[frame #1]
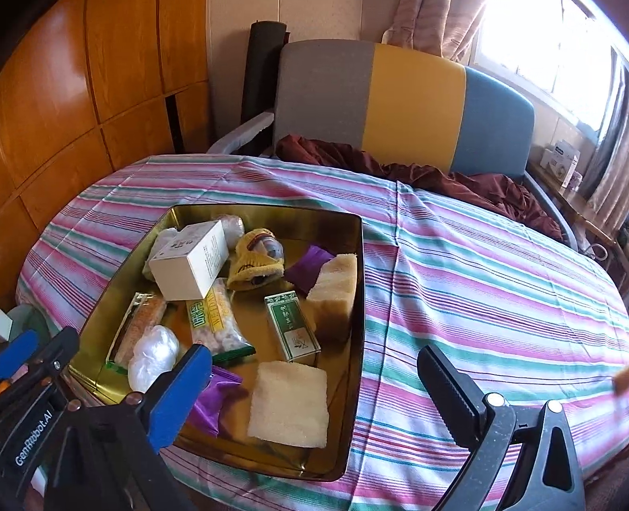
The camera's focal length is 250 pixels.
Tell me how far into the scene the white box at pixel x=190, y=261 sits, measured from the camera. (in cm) 20.6 cm
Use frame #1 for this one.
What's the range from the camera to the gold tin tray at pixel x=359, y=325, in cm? 19.6 cm
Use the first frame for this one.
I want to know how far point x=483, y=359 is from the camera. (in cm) 20.8 cm
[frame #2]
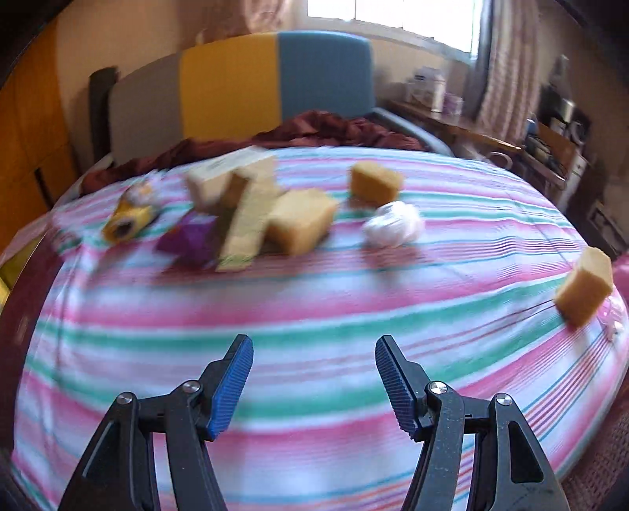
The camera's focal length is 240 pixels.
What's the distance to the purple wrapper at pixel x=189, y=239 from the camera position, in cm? 16.9 cm
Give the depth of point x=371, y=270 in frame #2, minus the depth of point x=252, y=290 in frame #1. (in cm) -8.0 cm
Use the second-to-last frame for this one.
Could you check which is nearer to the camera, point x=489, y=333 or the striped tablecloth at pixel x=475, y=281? Point x=489, y=333
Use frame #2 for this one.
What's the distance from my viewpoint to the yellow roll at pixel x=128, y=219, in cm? 18.7 cm
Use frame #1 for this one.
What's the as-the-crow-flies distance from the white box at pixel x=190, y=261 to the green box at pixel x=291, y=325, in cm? 10.8 cm
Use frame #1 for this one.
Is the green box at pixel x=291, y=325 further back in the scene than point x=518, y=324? Nope
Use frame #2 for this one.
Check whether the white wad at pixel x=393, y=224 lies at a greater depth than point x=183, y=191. Nope
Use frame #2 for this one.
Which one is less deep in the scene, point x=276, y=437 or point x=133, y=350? Point x=276, y=437
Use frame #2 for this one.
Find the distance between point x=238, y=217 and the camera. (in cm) 15.5 cm
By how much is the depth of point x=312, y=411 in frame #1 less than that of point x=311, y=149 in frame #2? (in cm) 23.9 cm
